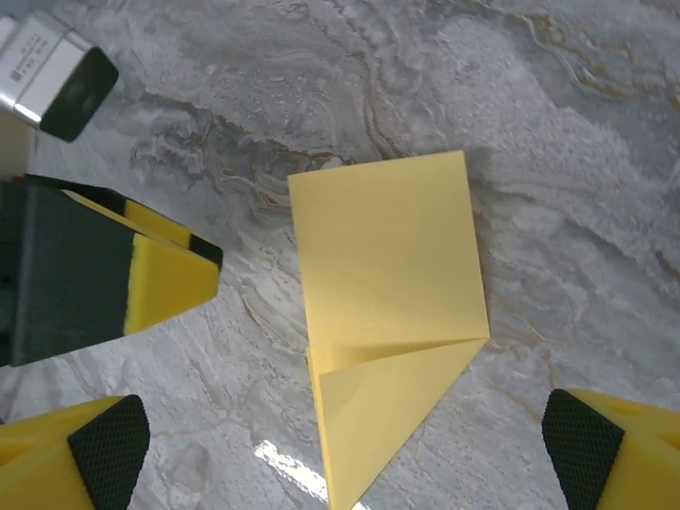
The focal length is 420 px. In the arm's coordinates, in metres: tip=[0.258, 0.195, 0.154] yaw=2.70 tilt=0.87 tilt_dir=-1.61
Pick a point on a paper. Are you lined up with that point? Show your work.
Paper: pixel (387, 265)
Where the gripper would land if it went straight down: (461, 404)
Error right in the image ≈ -0.026 m
Error up in the image ≈ 0.071 m
Image right, in the arm's axes = (cos(yaw), sin(yaw)) = (cos(2.70), sin(2.70)) = (-0.904, 0.427)
Image up, in the arm's axes = (-sin(yaw), cos(yaw)) = (-0.427, -0.904)
Move = error right · image right + error up · image up = -0.026 · (-0.904, 0.427) + 0.071 · (-0.427, -0.904) = (-0.007, -0.075) m
Target = tip + move = (0.258, 0.195) + (-0.007, -0.075) = (0.251, 0.120) m
Length of the move = √((-0.007)² + (-0.075)²) = 0.075 m
Lined up (within 0.02 m)? 0.075 ≥ 0.02, so no
